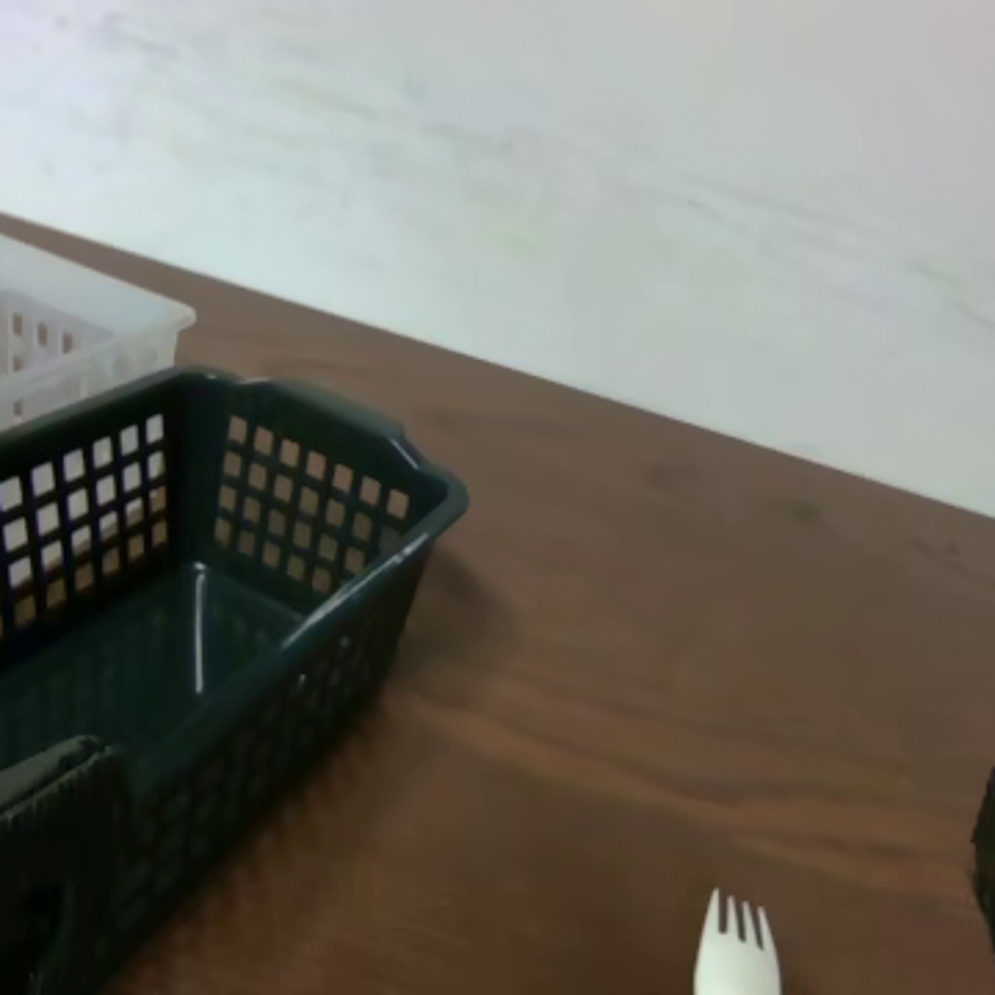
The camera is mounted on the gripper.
the black basket @ x=34, y=650 offset from gripper (L/R) - Left by 18.2 cm.
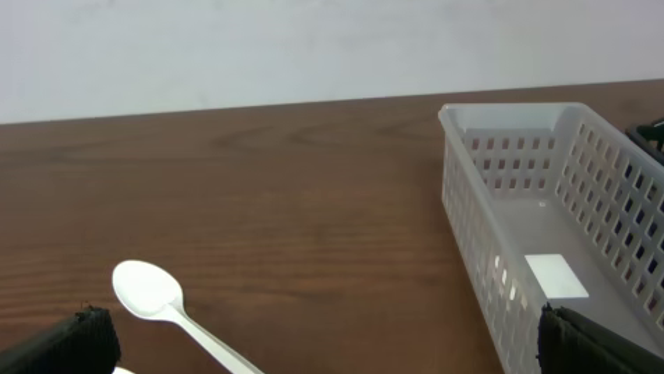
the spoon @ x=200, y=331 offset from gripper (L/R) - Left by 7.8 cm.
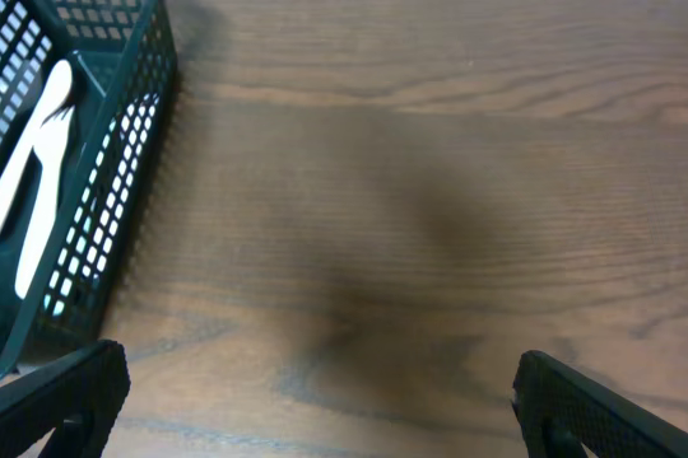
the black basket @ x=117, y=152 offset from gripper (L/R) - Left by 12.6 cm.
